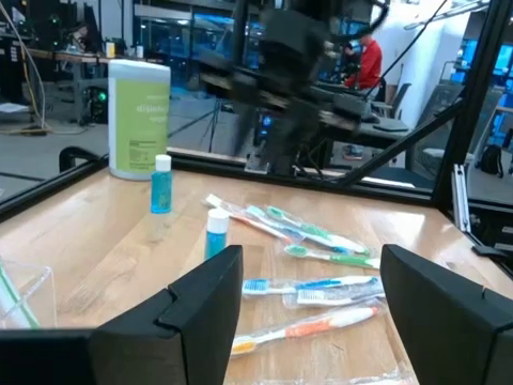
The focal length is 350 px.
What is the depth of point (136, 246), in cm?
44.9
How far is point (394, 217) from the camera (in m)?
0.675
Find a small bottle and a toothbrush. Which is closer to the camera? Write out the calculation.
Small bottle: pixel (160, 208), depth ≈ 54.5 cm
Toothbrush: pixel (343, 319), depth ≈ 36.6 cm
Depths: 36.6 < 54.5
Closer: toothbrush
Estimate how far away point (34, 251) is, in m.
0.404
